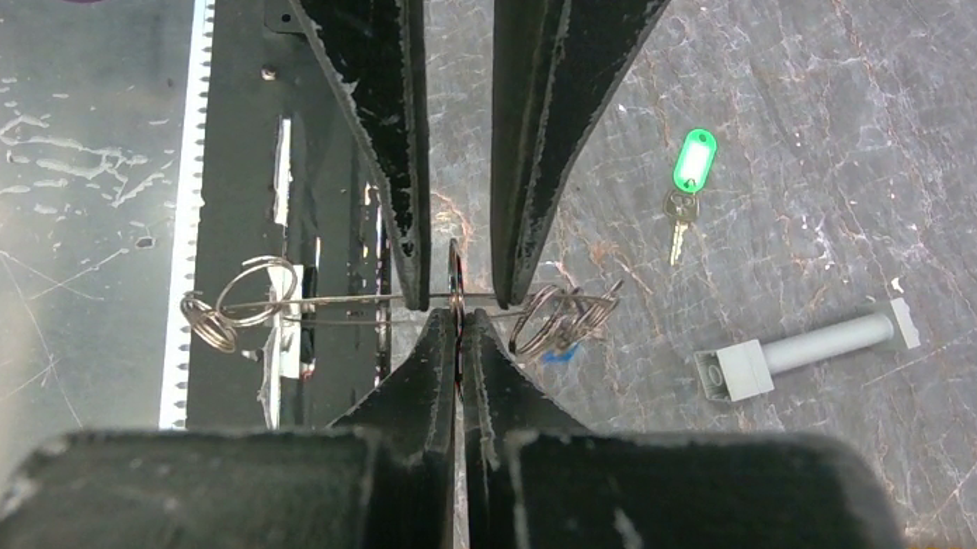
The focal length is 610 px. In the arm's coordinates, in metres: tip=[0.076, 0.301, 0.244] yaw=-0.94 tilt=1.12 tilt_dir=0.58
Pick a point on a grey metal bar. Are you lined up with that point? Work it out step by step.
Grey metal bar: pixel (809, 346)
Going straight down, the gripper lands at: (425, 364)
Gap right in the image ~ 0.240 m
Gap up in the image ~ 0.013 m
Image right, in the arm's axes = (cos(yaw), sin(yaw)) = (cos(-0.94), sin(-0.94)) = (0.590, -0.808)
Image up, in the arm's axes = (-sin(yaw), cos(yaw)) = (0.808, 0.590)
Move = gap right * image right + gap up * image up = 0.240 * (0.590, -0.808) + 0.013 * (0.808, 0.590) = (0.152, -0.186) m
New position = tip + move = (0.076, 0.301) + (0.152, -0.186) = (0.228, 0.115) m
Distance to move = sqrt(0.152**2 + (-0.186)**2) = 0.240 m
Lined up (within 0.02 m)? 0.240 >= 0.02, so no
